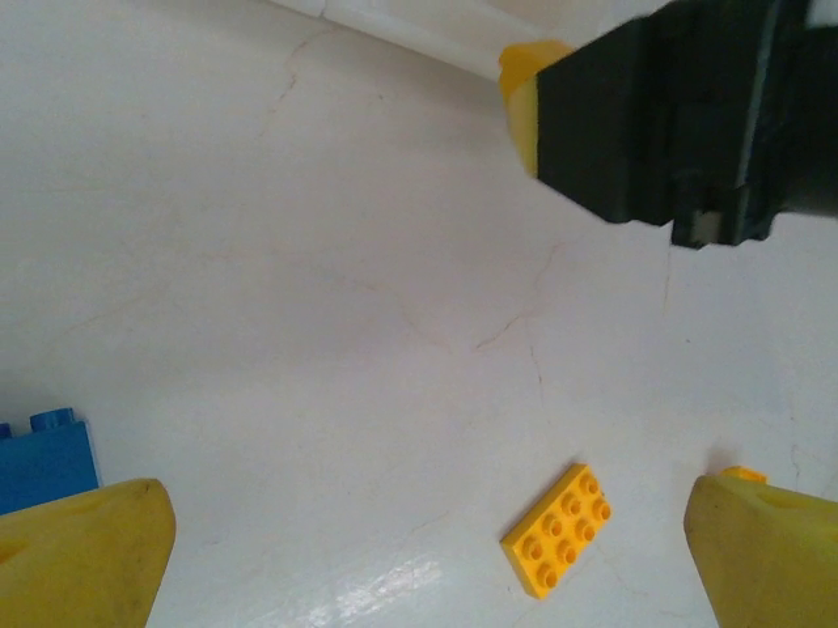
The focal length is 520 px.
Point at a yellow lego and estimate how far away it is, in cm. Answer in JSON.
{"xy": [554, 533], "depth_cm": 24.9}
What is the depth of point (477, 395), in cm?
25.1
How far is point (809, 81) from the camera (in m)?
0.13
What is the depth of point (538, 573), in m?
0.24
